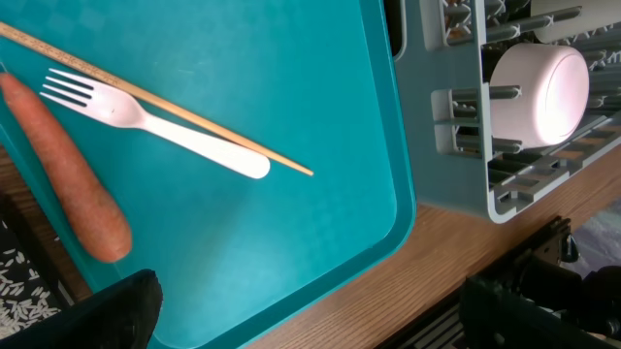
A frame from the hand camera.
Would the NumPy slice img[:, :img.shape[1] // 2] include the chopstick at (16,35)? Yes
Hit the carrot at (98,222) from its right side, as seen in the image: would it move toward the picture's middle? No
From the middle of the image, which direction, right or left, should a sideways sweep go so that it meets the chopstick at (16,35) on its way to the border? Left
